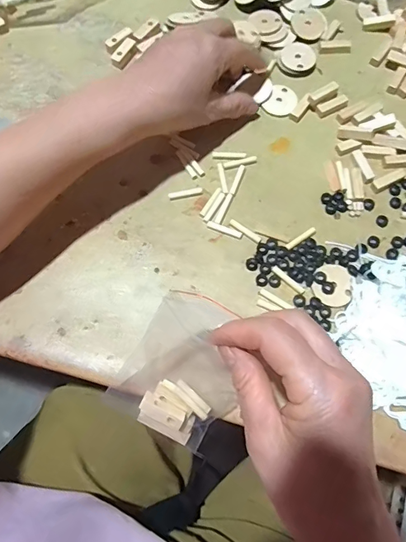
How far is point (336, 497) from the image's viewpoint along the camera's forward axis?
19.7 cm

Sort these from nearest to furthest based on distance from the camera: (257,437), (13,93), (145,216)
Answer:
(257,437) → (145,216) → (13,93)

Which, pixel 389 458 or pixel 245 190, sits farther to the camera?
pixel 245 190

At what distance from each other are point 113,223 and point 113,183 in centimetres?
3.8

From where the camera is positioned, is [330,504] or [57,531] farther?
[57,531]

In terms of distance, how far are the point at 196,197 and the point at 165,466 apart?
27.1 cm

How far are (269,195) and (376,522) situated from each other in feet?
0.81

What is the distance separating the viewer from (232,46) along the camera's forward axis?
1.114 feet

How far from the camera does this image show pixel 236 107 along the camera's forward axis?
14.32 inches

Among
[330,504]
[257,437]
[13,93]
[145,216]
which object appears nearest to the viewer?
[330,504]

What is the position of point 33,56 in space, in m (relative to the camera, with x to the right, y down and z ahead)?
(-0.171, -0.216, 0.421)

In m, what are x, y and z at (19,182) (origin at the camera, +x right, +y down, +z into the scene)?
(-0.125, -0.060, 0.286)

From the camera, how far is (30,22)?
435mm

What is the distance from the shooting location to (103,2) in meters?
0.44

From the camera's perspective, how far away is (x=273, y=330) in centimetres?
21.8

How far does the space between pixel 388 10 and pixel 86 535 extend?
54.3cm

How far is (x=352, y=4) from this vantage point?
1.408ft

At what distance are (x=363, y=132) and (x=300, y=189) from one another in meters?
0.08

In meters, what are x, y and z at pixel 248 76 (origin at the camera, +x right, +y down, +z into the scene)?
(0.043, -0.188, 0.403)

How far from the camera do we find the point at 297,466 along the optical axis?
0.20m

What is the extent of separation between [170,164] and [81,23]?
0.19m

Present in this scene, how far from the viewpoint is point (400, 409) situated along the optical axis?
0.993 ft
